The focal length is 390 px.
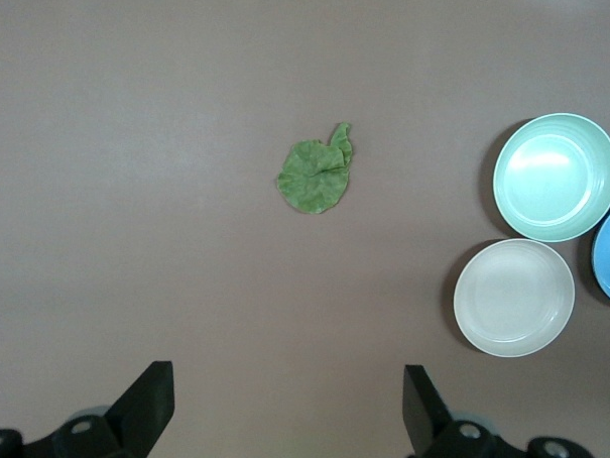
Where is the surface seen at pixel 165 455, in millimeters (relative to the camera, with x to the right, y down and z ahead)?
(-242, 394, 672)

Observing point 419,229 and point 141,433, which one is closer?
point 141,433

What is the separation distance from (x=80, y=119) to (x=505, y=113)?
66.0 cm

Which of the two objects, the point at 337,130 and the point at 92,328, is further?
the point at 92,328

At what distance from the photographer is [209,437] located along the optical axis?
66.8cm

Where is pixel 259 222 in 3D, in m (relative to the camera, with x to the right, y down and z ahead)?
(-0.072, -0.010, 0.626)

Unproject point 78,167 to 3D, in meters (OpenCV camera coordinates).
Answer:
(-0.353, -0.095, 0.614)

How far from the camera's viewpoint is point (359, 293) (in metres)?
0.640

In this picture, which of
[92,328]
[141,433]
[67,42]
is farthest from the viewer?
[92,328]

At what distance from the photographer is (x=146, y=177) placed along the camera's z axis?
61.7 centimetres

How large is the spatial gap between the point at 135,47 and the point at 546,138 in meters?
0.648

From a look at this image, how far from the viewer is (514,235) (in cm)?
62.9

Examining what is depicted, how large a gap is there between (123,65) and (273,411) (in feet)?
1.984

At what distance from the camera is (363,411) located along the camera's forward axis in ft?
2.176

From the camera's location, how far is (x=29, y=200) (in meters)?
0.620

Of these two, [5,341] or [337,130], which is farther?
[5,341]

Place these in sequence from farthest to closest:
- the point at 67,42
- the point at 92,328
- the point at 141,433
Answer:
the point at 92,328 > the point at 67,42 > the point at 141,433

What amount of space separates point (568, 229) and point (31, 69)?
2.838ft

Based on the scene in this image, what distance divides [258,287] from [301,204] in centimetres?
15.2

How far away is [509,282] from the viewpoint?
63.2 cm

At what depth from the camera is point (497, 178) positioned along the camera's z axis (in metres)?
0.598

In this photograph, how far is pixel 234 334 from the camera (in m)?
0.647

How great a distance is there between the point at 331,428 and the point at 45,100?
700mm
